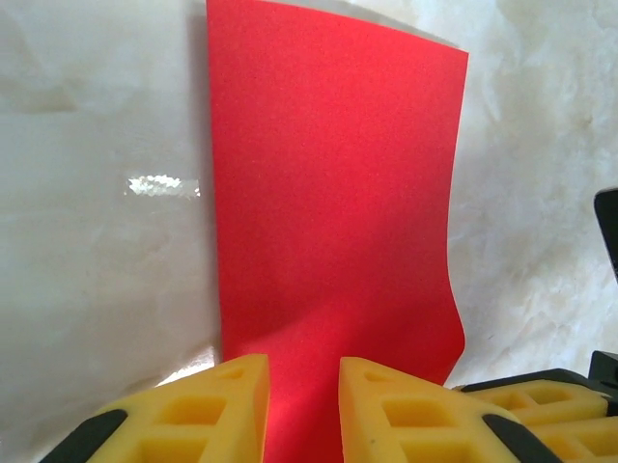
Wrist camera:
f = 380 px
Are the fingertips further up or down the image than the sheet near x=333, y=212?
Down.
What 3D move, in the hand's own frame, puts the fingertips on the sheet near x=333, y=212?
Right 0.8cm / up 2.7cm / forward 3.9cm.
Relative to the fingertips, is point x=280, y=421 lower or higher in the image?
Lower.
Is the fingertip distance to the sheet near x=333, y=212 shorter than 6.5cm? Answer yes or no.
Yes.
